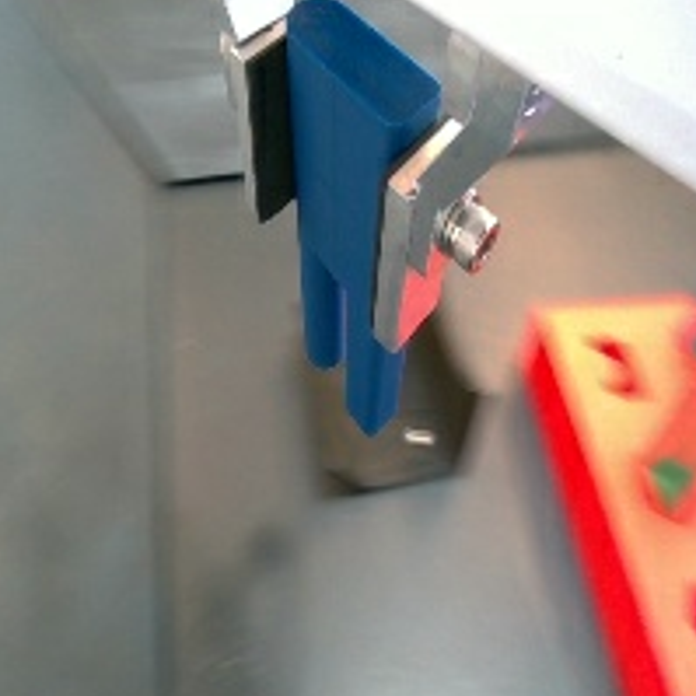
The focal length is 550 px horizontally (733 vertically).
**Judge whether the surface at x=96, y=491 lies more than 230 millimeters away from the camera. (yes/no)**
yes

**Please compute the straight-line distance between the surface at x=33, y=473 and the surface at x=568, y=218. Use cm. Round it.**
52 centimeters

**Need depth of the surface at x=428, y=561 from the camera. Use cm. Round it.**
38 centimeters

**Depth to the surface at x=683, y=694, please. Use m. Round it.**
0.30 meters

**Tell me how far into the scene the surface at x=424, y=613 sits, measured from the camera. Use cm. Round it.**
36 centimeters

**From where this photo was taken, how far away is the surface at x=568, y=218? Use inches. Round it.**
23 inches

